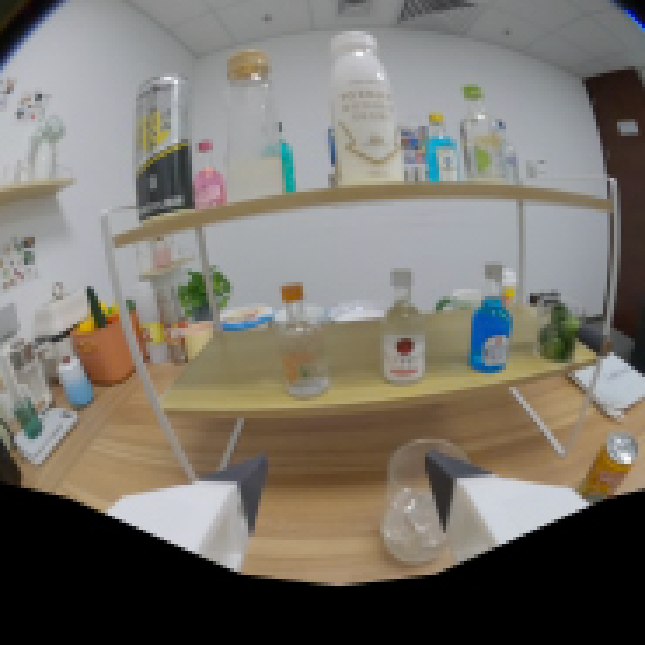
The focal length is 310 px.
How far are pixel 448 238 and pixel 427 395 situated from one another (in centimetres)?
196.8

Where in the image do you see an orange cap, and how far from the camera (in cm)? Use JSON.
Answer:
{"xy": [294, 291], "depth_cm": 24.2}

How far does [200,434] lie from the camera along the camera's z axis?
46.3cm

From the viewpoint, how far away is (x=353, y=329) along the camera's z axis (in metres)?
0.400

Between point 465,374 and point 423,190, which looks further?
point 465,374

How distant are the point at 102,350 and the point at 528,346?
0.827 meters

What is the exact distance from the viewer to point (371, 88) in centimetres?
17.4

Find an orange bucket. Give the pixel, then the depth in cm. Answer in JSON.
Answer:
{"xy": [106, 346], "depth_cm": 59.9}

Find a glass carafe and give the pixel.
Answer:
[252, 130]

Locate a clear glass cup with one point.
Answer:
(413, 507)

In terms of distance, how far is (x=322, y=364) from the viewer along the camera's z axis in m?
0.260

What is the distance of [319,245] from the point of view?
199.9cm

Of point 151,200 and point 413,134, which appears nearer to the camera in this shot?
point 151,200

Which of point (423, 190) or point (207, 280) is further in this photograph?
point (207, 280)

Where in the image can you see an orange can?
[608, 465]

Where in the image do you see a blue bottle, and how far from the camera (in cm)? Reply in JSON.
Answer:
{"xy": [493, 336], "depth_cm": 23.9}

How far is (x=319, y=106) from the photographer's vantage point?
1658 mm

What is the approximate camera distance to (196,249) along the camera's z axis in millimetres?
1877

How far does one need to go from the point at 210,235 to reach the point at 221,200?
187.1 cm

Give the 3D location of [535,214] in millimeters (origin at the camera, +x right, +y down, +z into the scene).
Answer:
(1624, -823, 1807)

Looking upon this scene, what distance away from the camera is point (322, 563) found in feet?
0.778

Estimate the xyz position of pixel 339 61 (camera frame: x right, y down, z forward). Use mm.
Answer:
(10, -208, 174)

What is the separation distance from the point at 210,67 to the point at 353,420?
248.8 cm
